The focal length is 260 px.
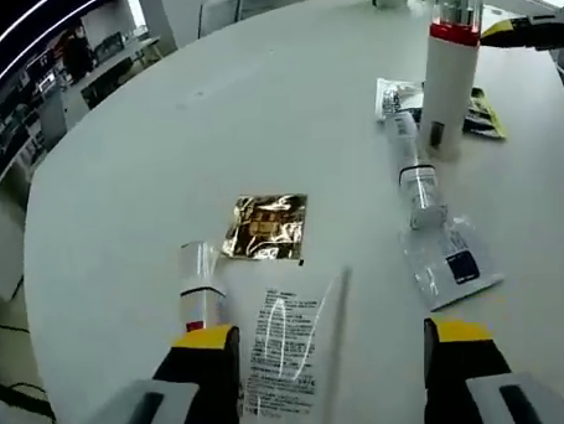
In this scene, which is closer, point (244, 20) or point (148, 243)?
point (148, 243)

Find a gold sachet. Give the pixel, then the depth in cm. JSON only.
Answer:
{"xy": [265, 226], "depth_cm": 21.4}

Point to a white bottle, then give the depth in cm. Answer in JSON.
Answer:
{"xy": [449, 67], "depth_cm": 14.0}

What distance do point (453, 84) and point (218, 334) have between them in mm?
219

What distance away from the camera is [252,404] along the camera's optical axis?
0.11 m

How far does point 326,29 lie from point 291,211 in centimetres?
58.0

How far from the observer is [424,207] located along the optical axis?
0.16 meters

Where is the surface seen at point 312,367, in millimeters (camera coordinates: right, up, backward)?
(13, -84, -123)

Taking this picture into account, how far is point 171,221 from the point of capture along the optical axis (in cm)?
24.5

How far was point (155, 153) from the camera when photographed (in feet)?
1.10

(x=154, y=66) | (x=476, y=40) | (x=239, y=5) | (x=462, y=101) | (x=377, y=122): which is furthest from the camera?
(x=239, y=5)

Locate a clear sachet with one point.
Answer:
(455, 265)

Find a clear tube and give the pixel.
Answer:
[414, 172]

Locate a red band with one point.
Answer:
(195,325)

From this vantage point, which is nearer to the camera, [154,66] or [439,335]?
[439,335]

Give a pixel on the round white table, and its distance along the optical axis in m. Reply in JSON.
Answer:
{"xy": [176, 117], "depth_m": 0.389}

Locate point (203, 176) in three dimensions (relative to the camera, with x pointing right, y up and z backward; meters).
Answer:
(-0.085, 0.037, -0.273)

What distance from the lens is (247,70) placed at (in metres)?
0.45

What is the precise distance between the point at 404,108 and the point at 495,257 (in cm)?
19.8

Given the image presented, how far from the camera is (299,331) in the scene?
139mm

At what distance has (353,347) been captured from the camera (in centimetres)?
14.1

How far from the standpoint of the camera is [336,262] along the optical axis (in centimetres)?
18.0

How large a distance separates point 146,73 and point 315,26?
557 millimetres
